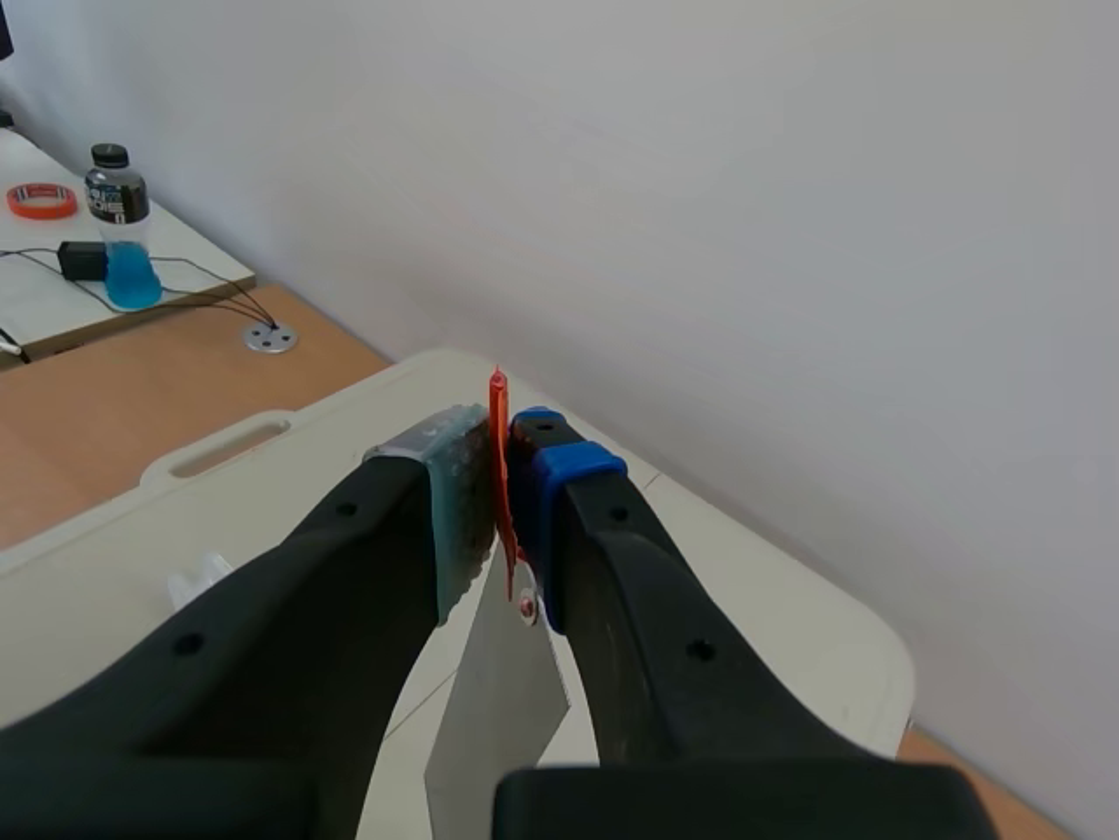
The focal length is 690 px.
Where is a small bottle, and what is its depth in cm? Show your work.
Location: (114, 188)
Endpoints: (108, 144), (137, 308)
Size in pixels = sqrt((137 - 108)^2 + (308 - 144)^2) = 167 px
Actual size: about 22.3 cm
Depth = focal length * actual size / size in pixels = 690 * 22.3 / 167 = 92.1 cm
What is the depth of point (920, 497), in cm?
66.6
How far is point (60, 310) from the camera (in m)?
0.93
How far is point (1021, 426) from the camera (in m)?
0.58
